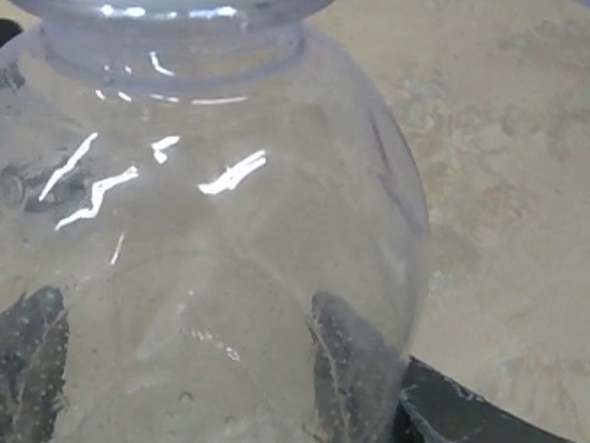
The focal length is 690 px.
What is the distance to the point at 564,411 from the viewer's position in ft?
1.356

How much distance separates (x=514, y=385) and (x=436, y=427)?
1.187 ft

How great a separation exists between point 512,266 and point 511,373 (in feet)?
0.259

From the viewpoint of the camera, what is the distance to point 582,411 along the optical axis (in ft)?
1.360

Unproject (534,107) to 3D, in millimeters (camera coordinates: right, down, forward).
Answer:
(193, -93, 577)

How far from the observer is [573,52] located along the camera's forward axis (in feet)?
2.056

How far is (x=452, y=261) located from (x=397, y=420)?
394 millimetres

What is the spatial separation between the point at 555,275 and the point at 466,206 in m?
0.074

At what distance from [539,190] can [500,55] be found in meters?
0.154

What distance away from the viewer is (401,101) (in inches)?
22.29

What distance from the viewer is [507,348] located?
1.428ft

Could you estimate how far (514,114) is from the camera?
569 millimetres

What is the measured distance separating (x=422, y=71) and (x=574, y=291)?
0.226 meters

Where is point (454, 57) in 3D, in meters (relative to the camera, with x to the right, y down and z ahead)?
(0.137, -0.142, 0.609)

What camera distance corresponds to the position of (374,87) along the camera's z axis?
57.0cm

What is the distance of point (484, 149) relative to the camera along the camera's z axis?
540 mm

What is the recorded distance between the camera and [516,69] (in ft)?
1.986

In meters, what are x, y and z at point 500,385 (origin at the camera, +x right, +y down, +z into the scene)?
(0.119, 0.095, 0.419)
